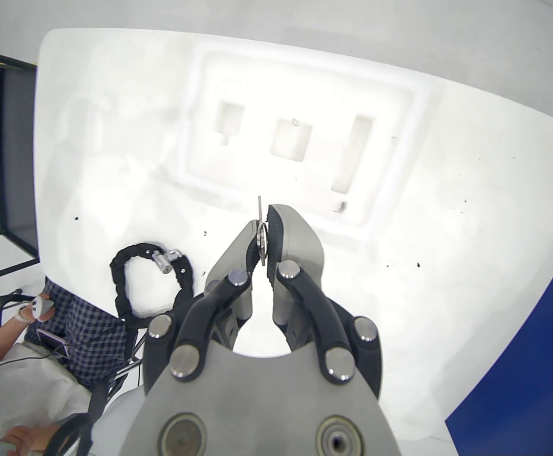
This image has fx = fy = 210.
<question>Point (373, 362) and point (319, 191): how much farther off is the second one?</question>
<answer>9 inches.</answer>
<question>Give me the range from the camera to the small metal cylinder at (163, 261).</question>
<answer>14 inches.</answer>
<question>What's the distance to point (136, 288) from the camera position?</question>
<answer>17 inches.</answer>
<question>Distance of point (293, 253) from the lens?</question>
<answer>4 inches.</answer>
<question>Can you measure the small metal cylinder at (163, 261) to point (319, 191)?</question>
<answer>11 inches.</answer>
